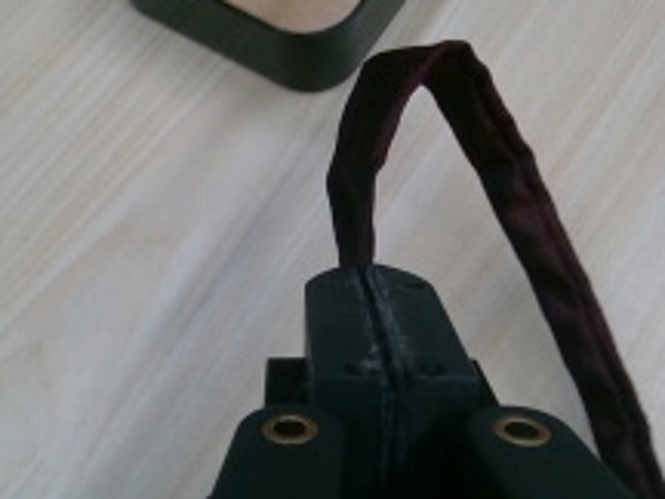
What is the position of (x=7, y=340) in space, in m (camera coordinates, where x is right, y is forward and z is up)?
(-0.100, 0.199, -0.028)

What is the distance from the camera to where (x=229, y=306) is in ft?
0.66

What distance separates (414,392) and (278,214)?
139mm

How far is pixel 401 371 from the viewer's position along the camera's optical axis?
0.269 feet

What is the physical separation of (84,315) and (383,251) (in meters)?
0.09

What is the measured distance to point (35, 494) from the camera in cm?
18.2

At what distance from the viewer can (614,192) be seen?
213mm

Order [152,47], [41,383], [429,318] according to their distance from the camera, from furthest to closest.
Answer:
[152,47] > [41,383] > [429,318]

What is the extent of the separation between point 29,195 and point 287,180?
0.09 metres

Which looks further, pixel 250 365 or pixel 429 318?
pixel 250 365

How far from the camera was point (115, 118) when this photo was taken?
22.7 centimetres

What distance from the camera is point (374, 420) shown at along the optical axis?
0.08 m

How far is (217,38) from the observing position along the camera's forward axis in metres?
0.23

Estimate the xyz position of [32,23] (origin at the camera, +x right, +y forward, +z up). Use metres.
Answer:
(-0.110, 0.243, 0.083)

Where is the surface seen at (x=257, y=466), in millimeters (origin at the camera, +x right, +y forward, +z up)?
(-8, 66, -22)

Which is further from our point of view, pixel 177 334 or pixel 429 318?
pixel 177 334

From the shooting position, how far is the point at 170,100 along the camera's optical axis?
22.9cm

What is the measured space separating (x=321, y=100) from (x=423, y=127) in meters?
0.04

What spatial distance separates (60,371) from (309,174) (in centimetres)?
9.9

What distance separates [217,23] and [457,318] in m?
0.12

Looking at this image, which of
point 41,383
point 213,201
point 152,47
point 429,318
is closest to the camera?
point 429,318

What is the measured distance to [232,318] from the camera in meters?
0.20

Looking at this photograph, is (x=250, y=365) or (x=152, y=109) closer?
(x=250, y=365)
